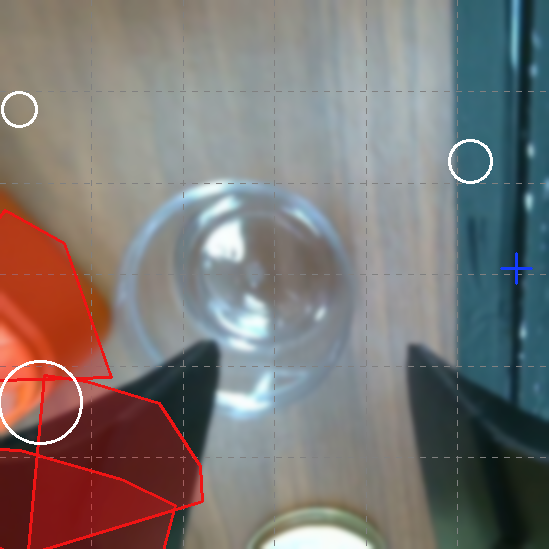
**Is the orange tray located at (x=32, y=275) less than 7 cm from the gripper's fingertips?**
no

